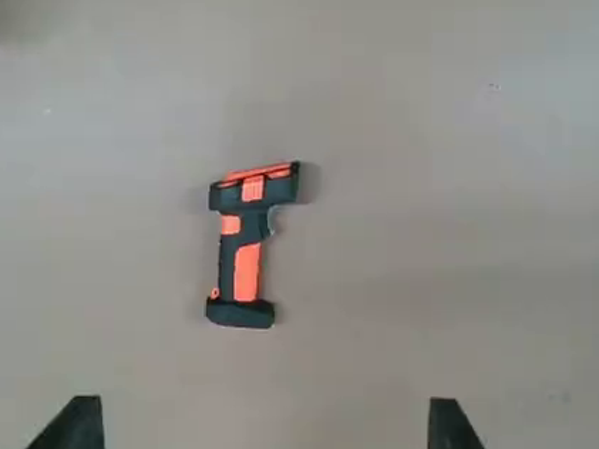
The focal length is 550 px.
Tell me the distance between the camera and the orange-black scanner @ (246, 243). Give it in cm. Format: JSON
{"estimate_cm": 62.0}
Say the depth of the spot at (552, 4). Give it in cm. Format: JSON
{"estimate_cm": 62.7}
How far away from the viewer does the spot at (524, 73) sit in cm? Format: JSON
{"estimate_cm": 63.5}
Please give distance of the orange-black scanner @ (246, 243) from the spot at (461, 95). Give it in cm. Format: JSON
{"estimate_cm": 29.9}
does the spot at (522, 256) exceed 31 cm in distance from the camera
Format: JSON
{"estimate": true}
What's the camera's distance to the spot at (461, 95) in cm? Format: JSON
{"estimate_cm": 63.6}
Distance of the spot at (144, 249) from the lens in cm? Format: JSON
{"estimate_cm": 65.2}
